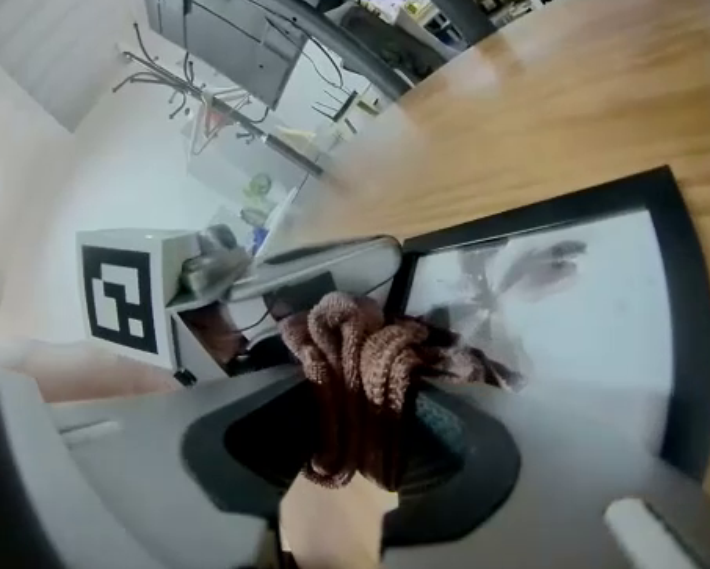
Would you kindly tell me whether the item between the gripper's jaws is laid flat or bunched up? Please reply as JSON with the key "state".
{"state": "bunched up"}
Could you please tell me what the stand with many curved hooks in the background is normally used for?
It is normally used for hanging up coats, hats and similar items.
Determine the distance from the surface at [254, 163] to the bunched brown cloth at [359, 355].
~154.8 cm
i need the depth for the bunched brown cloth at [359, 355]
~10.2 cm
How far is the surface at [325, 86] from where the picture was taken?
~173.6 cm
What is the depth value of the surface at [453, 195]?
~16.1 cm
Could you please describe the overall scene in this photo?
A gripper at the bottom of the view is holding a textured cloth near a wooden surface, beside a dark-framed panel with a blurry floral-looking pattern. To the left is a white box-like object with a black-and-white square marker, and a pale room with a rack of curved hooks appears in the background.
